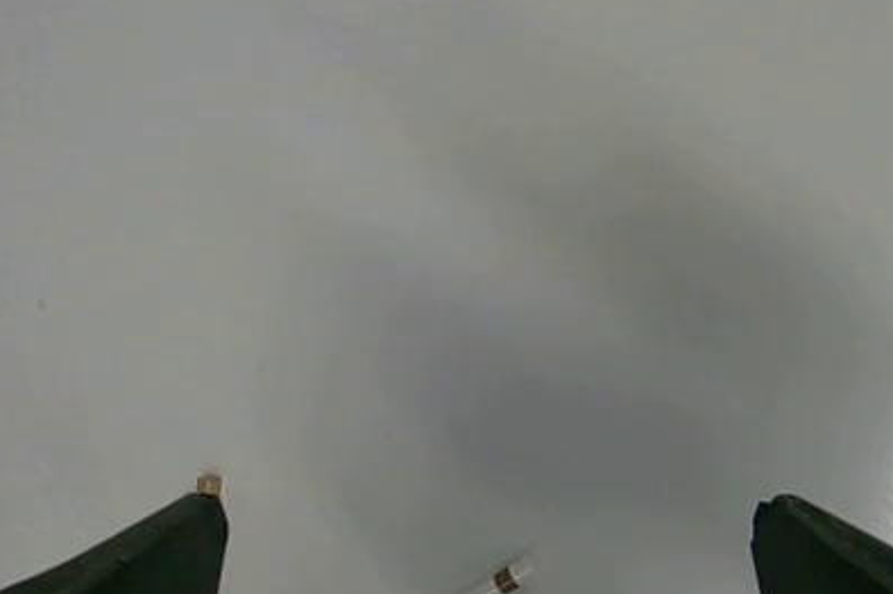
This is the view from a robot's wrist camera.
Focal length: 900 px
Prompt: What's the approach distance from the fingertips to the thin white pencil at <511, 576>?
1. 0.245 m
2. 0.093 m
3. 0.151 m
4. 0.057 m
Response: 4. 0.057 m

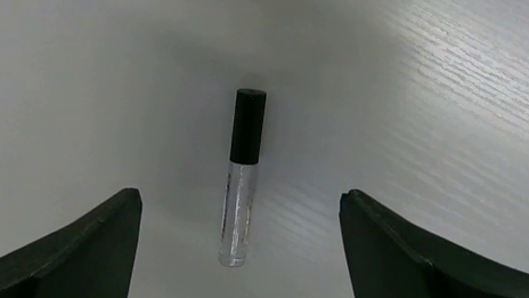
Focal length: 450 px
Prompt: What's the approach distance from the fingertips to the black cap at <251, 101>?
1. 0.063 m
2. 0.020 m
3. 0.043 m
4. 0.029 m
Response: 1. 0.063 m

